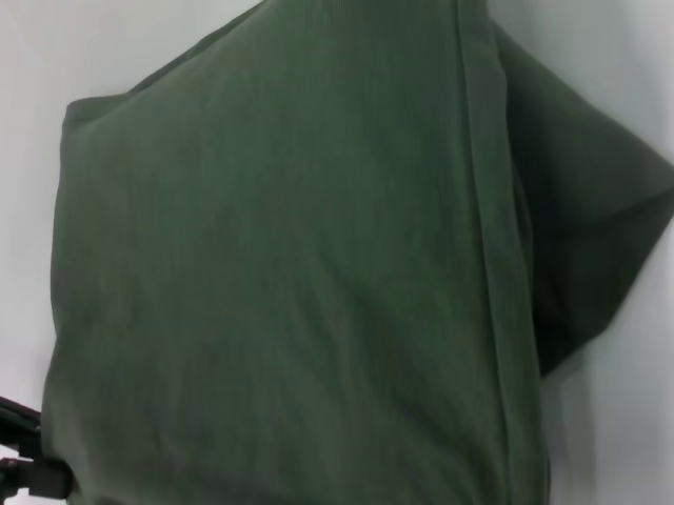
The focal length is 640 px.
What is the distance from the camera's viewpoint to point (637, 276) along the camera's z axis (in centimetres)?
21.0

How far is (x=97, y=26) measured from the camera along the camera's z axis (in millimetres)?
434

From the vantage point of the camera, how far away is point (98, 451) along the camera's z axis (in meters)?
0.355

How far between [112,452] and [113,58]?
0.247 metres

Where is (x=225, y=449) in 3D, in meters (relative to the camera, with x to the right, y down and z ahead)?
(-0.055, 0.091, 0.300)

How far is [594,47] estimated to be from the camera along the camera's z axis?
0.229 m

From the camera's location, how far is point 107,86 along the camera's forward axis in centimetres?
42.0

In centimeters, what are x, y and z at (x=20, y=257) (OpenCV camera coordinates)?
(-22.9, 0.1, 45.7)

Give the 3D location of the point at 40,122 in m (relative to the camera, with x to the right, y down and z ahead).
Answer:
(-0.218, -0.096, 0.466)

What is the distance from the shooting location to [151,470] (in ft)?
1.084

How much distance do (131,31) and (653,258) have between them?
34.2 centimetres

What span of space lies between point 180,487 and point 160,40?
0.846ft

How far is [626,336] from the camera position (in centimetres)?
21.1

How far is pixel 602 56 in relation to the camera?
22.7cm

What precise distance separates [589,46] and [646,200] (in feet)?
0.201

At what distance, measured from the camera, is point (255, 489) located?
289 mm
